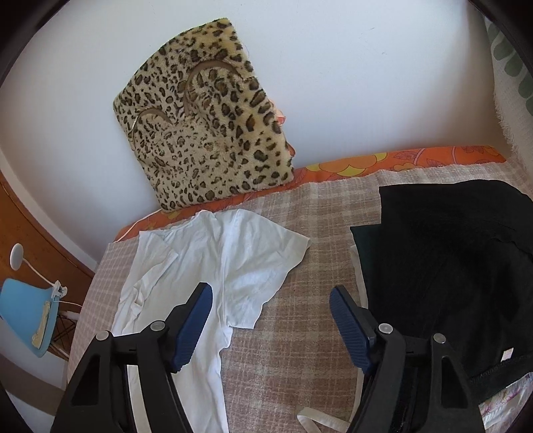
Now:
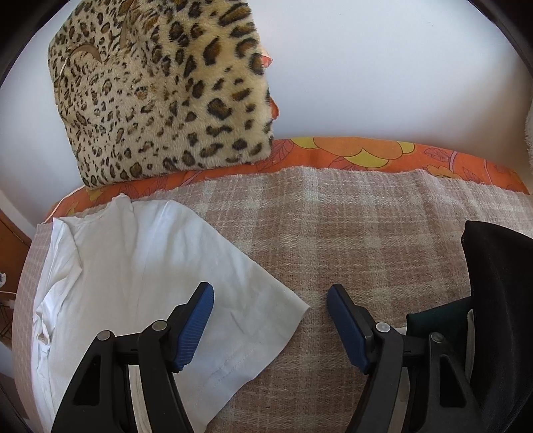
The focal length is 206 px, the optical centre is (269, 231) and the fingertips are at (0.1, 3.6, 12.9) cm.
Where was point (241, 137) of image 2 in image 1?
[275, 170]
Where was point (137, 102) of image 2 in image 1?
[206, 152]
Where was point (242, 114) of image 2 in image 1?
[273, 157]
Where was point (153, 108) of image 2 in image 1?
[219, 156]
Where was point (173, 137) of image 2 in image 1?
[234, 173]
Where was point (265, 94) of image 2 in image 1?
[284, 144]
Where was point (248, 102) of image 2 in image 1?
[276, 150]
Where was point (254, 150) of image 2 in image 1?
[283, 177]
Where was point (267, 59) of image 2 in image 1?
[282, 118]
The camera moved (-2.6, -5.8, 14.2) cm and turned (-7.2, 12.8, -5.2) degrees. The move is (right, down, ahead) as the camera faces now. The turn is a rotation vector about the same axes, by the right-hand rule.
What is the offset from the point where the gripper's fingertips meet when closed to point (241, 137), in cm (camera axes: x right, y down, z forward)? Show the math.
Match in image 1: (275, 170)
Lens distortion: small
Corrected for the turn = (275, 170) rotated by (7.2, -12.8, 5.2) degrees = (235, 138)
Parallax in x = 235 - 241 = -6 px, too small to triangulate
Estimated depth ≈ 18.2 cm
Right of the camera ≈ -2.6 cm
Down from the camera ≈ -9.0 cm
From the fingertips = (right, down, depth) - fingertips = (-2.6, -9.0, 18.2) - (0.1, 3.6, 12.9) = (-2.7, -12.6, 5.3) cm
Between the fingers? no
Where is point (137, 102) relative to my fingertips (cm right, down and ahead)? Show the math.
Match in image 1: (206, 152)
Lens distortion: too large to triangulate
Estimated depth ≈ 16.9 cm
Right of the camera ≈ -15.5 cm
Down from the camera ≈ -15.1 cm
From the fingertips = (right, down, depth) - fingertips = (-15.5, -15.1, 16.9) - (0.1, 3.6, 12.9) = (-15.6, -18.7, 4.0) cm
Between the fingers? no
